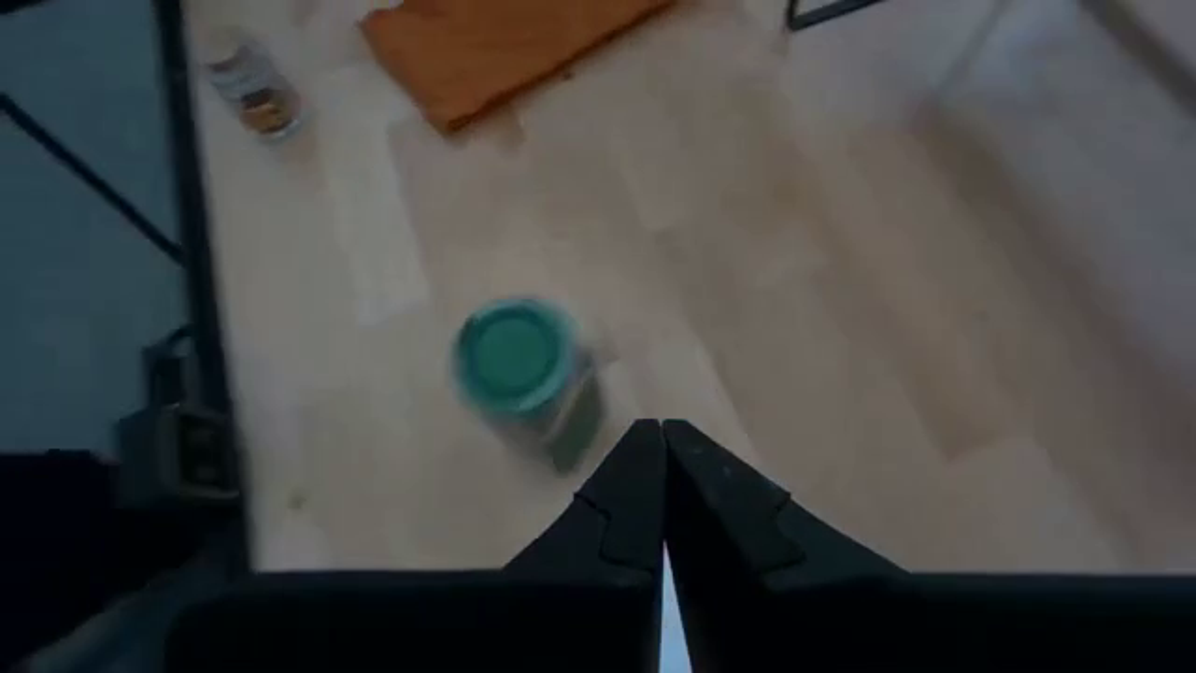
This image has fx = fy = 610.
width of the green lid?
42 mm
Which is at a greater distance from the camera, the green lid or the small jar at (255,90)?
the small jar
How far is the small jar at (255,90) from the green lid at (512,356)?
286 mm
